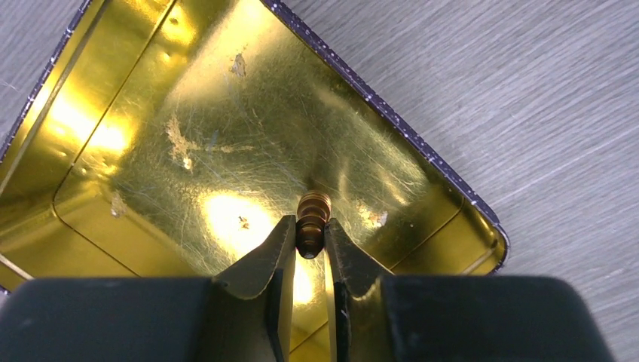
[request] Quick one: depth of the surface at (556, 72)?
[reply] 14.5 centimetres
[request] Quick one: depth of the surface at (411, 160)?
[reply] 16.0 centimetres
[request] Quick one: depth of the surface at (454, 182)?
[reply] 11.1 centimetres
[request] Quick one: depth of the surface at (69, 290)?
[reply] 3.3 centimetres
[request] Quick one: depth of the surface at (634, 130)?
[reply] 15.0 centimetres
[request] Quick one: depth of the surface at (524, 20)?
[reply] 14.0 centimetres
